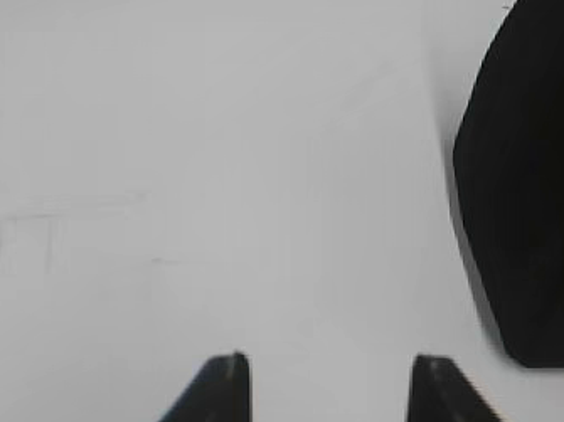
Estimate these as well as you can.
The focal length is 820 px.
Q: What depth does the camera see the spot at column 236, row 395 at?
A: Estimated at 4.1 in.
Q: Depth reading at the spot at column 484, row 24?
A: Depth: 14.3 in.
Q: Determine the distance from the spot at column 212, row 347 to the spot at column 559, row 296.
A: About 4.2 in.
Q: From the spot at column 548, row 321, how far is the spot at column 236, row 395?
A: Around 6.5 in, point to point.
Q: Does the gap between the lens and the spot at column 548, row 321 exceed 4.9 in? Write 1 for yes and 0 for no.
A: 1
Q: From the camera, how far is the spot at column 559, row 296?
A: Somewhere near 9.5 in.
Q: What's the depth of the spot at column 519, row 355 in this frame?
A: That's 10.0 in.
